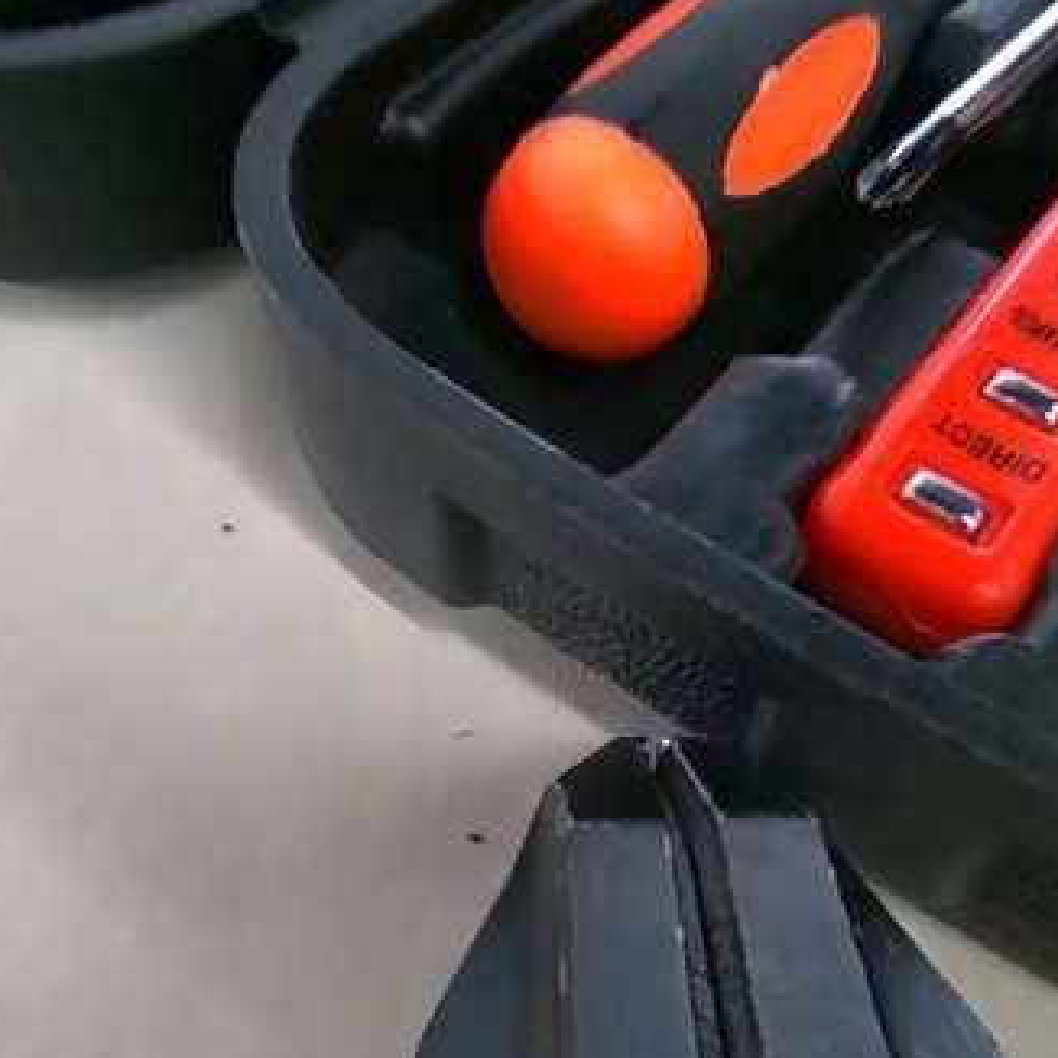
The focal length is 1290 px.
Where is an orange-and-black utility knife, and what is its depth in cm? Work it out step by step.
Pixel: (699, 137)
Opposite edges: (657, 11), (818, 194)
Apparent size = sqrt((818 - 657)**2 + (194 - 11)**2) = 244 px
Actual size ~ 2.3 cm
Distance = focal length * actual size / apparent size = 1290 * 2.3 / 244 = 12.2 cm
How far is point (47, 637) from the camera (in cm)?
11.0
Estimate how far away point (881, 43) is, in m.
0.129
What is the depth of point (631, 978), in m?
0.064
